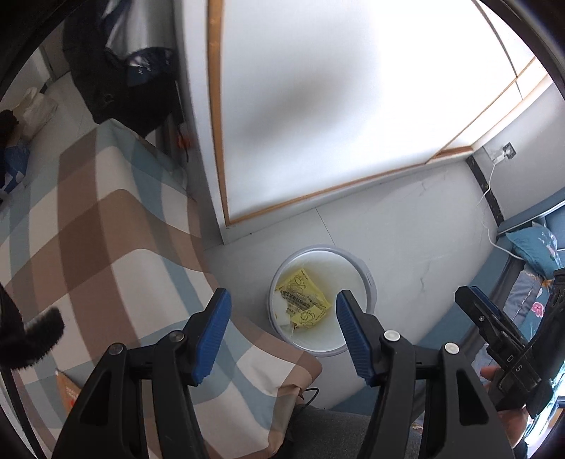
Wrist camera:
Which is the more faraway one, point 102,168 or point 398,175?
point 398,175
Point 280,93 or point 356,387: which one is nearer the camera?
point 280,93
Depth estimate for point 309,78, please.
7.0 inches
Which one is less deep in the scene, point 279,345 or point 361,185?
point 279,345
